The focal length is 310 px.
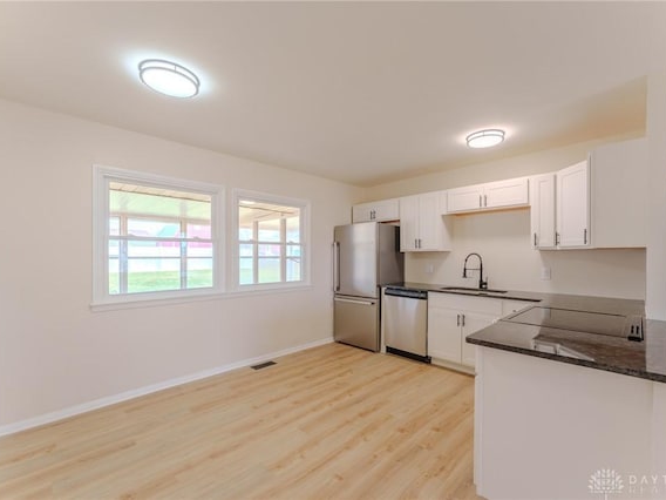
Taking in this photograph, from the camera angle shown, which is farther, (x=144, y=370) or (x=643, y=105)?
(x=144, y=370)

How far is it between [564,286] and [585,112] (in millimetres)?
1807

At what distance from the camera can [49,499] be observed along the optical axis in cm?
178

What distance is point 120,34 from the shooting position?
1.69 meters

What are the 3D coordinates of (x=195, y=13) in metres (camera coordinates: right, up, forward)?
(-0.67, 1.15, 1.53)

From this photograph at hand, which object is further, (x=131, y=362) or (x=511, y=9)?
(x=131, y=362)

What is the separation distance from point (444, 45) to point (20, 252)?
334cm

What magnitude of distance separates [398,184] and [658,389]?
4.07 m

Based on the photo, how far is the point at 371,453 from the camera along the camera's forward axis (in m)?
2.09

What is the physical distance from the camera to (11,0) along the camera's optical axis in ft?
4.92

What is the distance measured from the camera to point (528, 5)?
1.41 m

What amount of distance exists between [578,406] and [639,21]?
74.4 inches

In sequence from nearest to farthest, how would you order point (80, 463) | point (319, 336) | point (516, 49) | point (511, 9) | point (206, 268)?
point (511, 9) → point (516, 49) → point (80, 463) → point (206, 268) → point (319, 336)

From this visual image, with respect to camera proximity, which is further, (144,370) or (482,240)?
(482,240)

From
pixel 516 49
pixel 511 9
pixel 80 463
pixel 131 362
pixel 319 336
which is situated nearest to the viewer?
pixel 511 9

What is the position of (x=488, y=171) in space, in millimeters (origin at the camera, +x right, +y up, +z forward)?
(1971, 987, 3859)

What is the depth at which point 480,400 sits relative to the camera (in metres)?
1.67

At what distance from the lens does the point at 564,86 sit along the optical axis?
207 cm

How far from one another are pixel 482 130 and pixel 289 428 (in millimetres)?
3075

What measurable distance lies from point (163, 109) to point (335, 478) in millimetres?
2955

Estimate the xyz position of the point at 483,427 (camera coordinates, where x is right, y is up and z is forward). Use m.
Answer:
(0.82, -0.96, 1.66)

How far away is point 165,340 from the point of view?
3.21 meters

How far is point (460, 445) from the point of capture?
2.15 m
